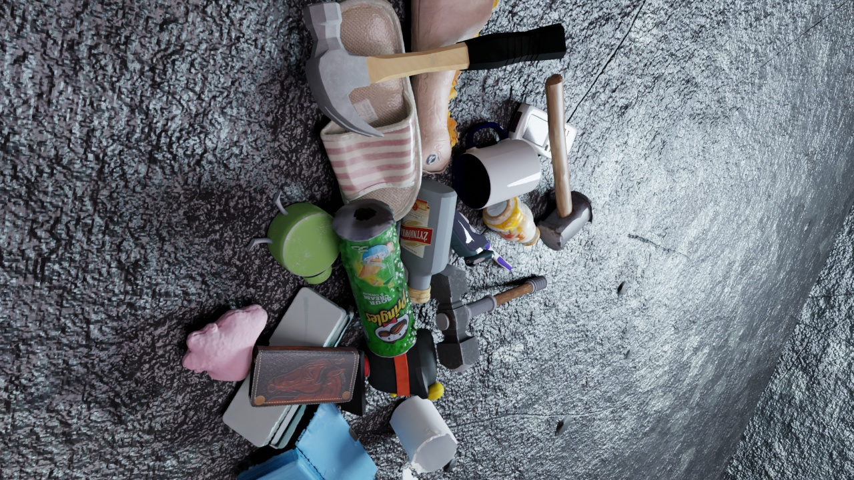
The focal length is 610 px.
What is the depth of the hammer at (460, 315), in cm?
97.3
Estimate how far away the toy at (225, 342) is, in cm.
69.7
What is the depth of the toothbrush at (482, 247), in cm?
94.4
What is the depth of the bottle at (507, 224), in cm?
93.0
